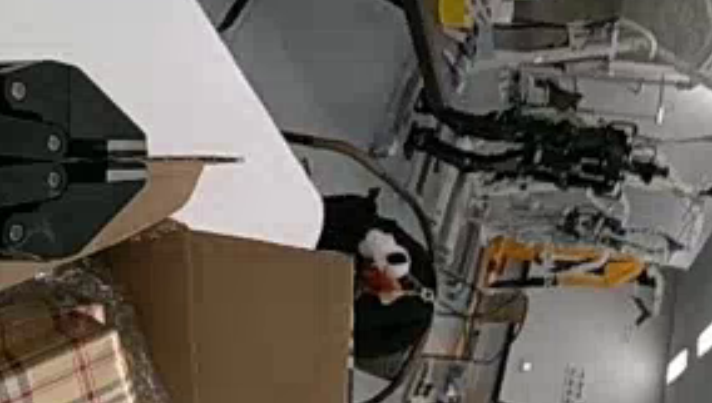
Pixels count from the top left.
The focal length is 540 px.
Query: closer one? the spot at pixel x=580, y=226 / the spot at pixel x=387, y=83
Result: the spot at pixel x=387, y=83
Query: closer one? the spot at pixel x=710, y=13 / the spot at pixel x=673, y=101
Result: the spot at pixel x=710, y=13
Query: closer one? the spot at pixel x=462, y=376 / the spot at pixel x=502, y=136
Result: the spot at pixel x=502, y=136
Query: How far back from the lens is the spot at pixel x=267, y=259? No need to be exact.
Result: roughly 0.2 metres
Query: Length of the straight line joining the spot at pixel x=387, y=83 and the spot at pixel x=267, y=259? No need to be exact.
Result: roughly 2.7 metres
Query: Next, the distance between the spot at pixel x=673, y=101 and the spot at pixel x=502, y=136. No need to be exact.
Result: roughly 3.7 metres
